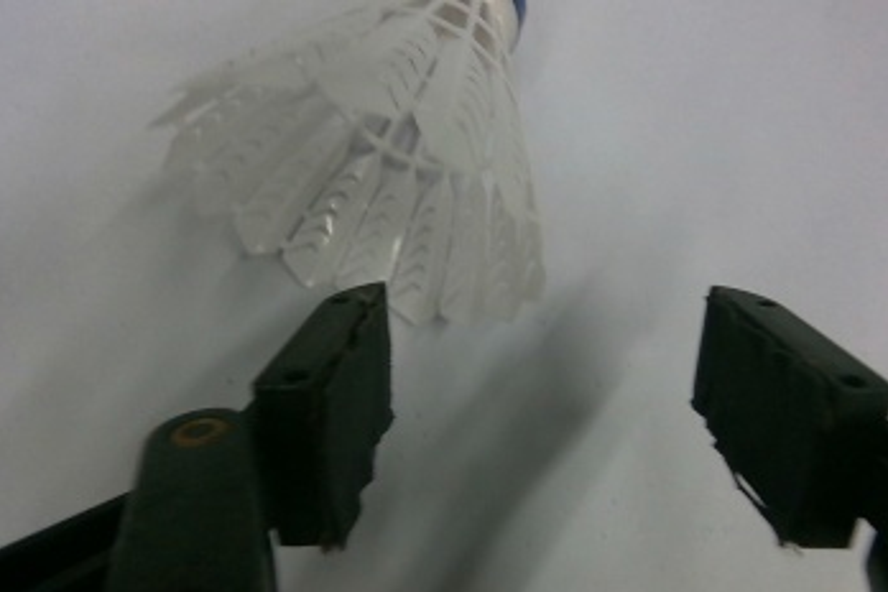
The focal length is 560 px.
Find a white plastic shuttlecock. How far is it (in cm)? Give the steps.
Position in the image: (345, 144)
Edges: (192, 179), (525, 153)
Apparent span = √((525 − 192)² + (179 − 153)²) = 334 px
True span ≈ 7.1 cm
Depth = focal length × true span / apparent span = 560 × 7.1 / 334 = 11.9 cm
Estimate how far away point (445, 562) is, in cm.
11.6
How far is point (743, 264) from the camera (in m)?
0.134
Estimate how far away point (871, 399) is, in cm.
6.6
